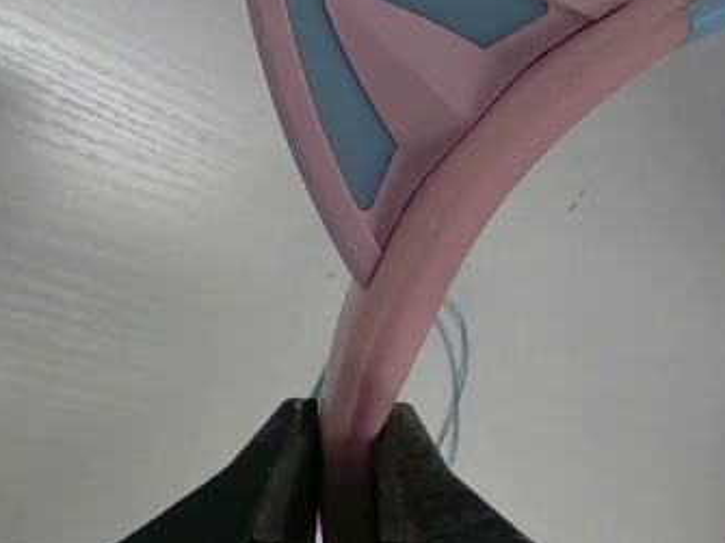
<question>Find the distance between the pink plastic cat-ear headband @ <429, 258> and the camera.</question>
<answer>4.8 inches.</answer>
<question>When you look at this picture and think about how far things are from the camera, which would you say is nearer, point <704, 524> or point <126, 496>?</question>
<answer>Point <126, 496>.</answer>
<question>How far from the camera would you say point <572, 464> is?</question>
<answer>21.2 inches.</answer>
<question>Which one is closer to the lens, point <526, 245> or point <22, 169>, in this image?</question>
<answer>Point <22, 169>.</answer>
